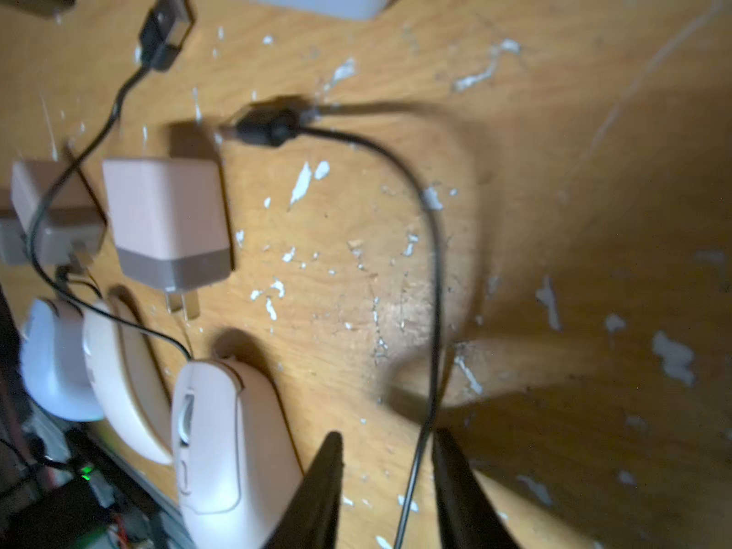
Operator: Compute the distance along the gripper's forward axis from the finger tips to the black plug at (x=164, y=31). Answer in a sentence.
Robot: Depth-wise, along the approach, the black plug at (x=164, y=31) lies in front of the fingers by 7.0 cm.
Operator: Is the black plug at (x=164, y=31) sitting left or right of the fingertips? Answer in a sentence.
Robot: From the hand's current position, the black plug at (x=164, y=31) is to the left.
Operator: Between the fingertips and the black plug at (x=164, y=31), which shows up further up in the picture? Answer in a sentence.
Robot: The black plug at (x=164, y=31) is further up in the picture.
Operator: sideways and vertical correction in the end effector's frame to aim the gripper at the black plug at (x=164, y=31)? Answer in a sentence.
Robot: The alignment correction needed for the black plug at (x=164, y=31) in the gripper frame is 7.8 cm left and 11.1 cm up.
